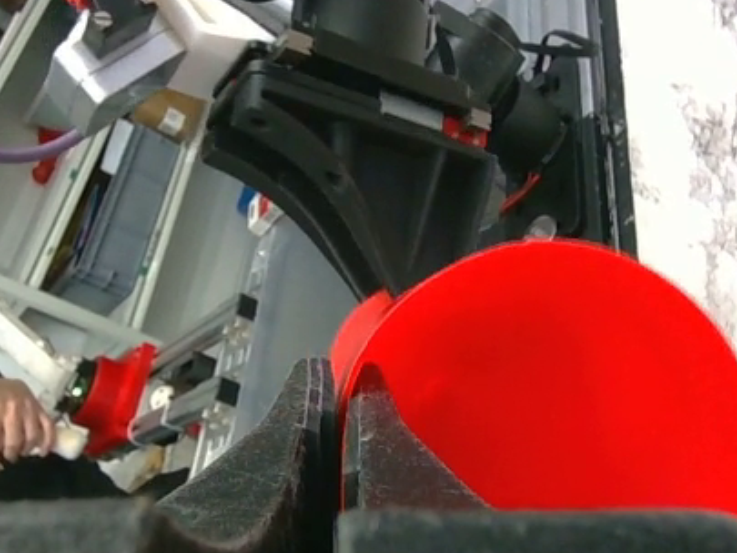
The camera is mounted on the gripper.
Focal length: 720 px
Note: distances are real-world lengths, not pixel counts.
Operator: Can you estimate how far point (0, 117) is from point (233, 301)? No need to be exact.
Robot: ~6 ft
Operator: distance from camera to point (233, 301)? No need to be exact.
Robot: ~3 ft
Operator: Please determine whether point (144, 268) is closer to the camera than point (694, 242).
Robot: no
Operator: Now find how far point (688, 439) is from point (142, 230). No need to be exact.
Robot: ~7 ft
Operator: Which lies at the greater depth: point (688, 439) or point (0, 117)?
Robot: point (0, 117)
